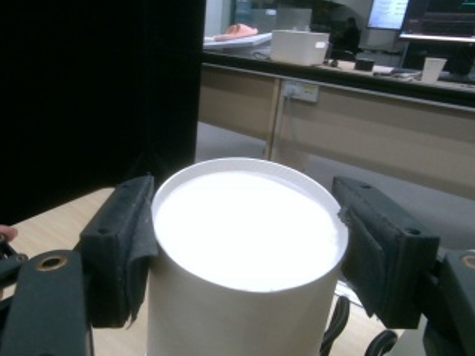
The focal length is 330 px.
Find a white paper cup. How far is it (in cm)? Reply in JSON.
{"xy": [253, 232], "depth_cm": 8.6}
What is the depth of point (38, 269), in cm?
6.2
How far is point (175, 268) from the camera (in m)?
0.075
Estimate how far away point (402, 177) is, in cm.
148.6
